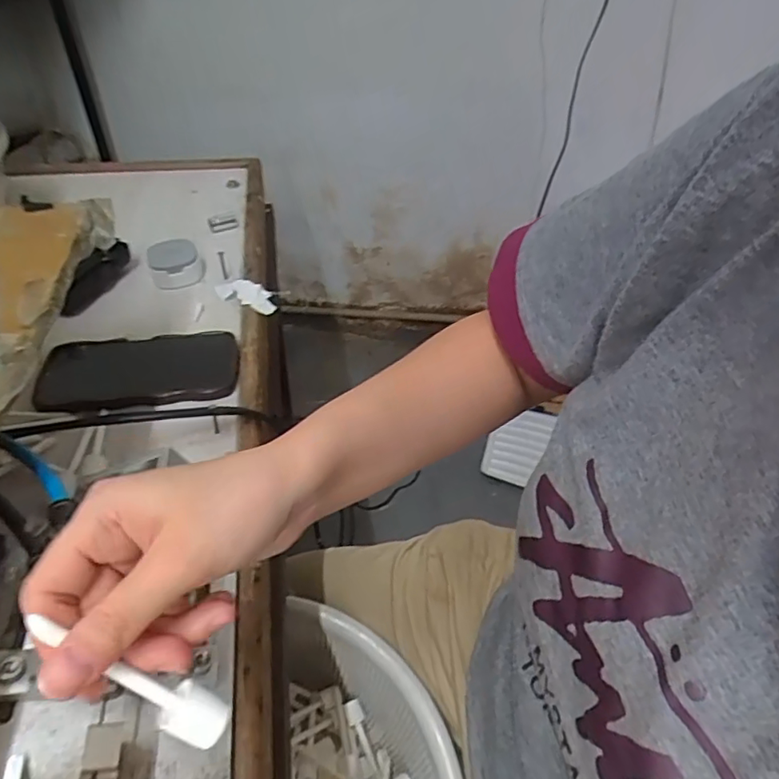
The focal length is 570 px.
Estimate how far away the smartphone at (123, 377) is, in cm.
51.2
